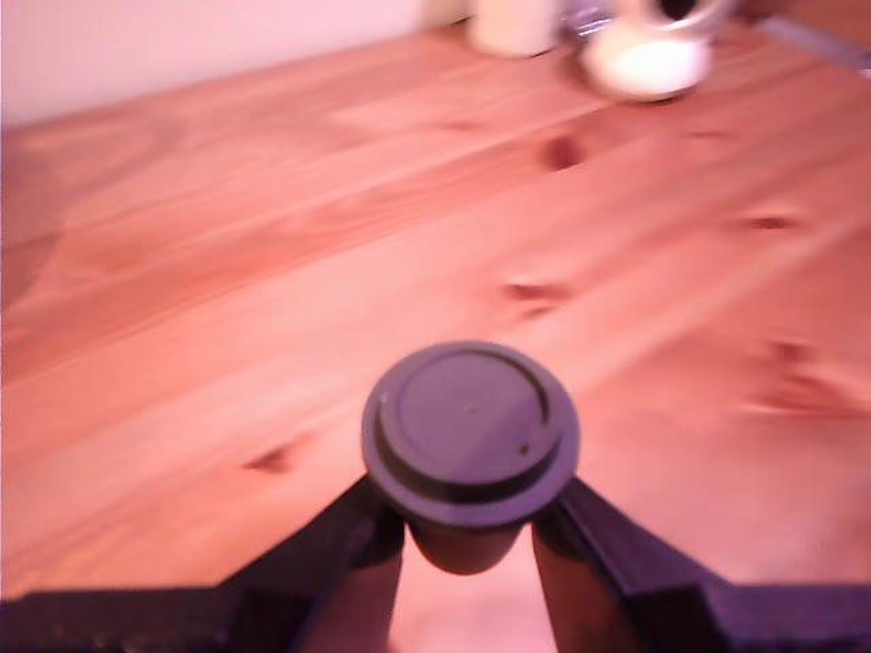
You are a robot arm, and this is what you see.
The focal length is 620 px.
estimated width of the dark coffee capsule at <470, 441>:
3.2 cm
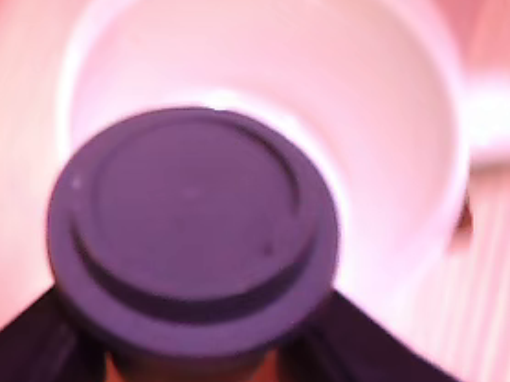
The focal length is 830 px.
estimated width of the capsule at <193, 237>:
3.0 cm
